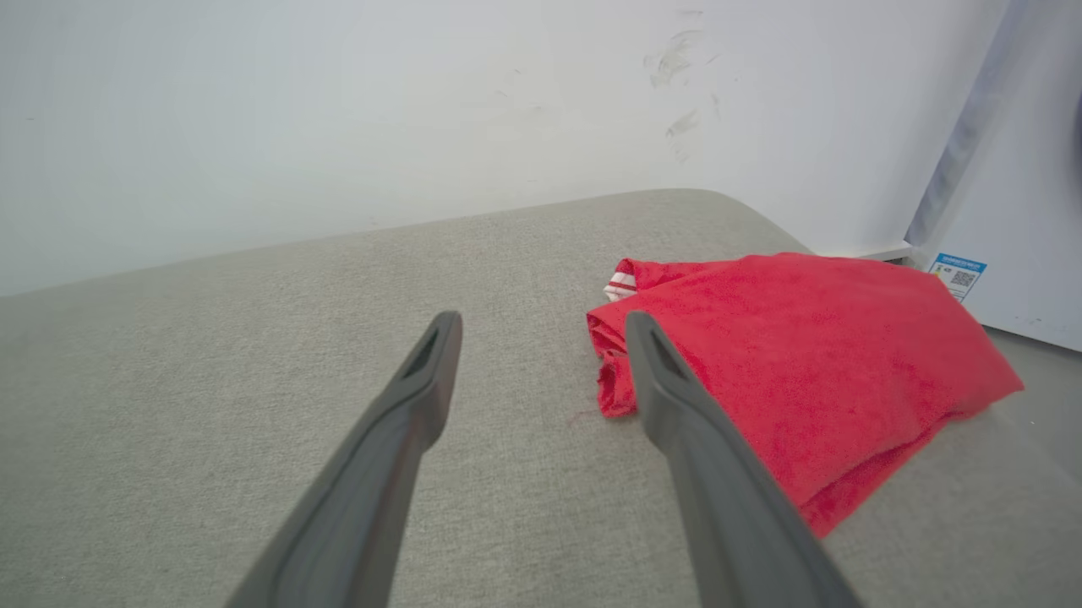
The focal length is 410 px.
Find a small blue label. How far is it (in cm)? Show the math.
Pixel: (958, 271)
Endpoints: (935, 257), (974, 283)
Apparent size = sqrt((974 - 935)^2 + (283 - 257)^2) = 47 px
True size: about 7.9 cm
Distance from the camera = focal length * true size / apparent size = 410 * 7.9 / 47 = 68.9 cm
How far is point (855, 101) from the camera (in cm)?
61.5
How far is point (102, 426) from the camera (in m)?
0.247
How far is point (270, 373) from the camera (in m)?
0.272
